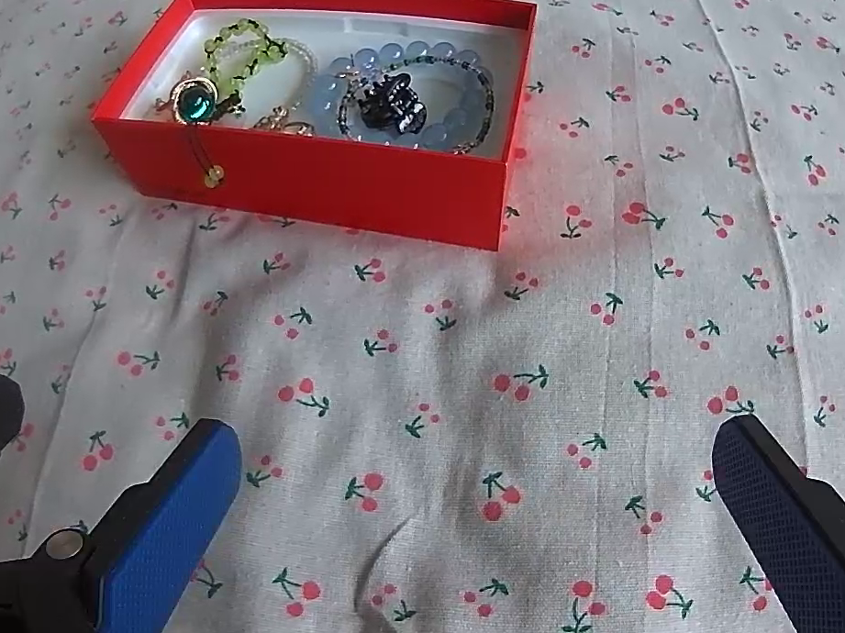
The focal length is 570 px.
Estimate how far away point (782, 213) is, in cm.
23.4
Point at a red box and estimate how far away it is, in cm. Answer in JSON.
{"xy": [350, 183], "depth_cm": 20.3}
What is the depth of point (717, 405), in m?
0.19
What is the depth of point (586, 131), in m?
0.26
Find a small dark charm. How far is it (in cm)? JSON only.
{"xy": [392, 105], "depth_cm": 20.7}
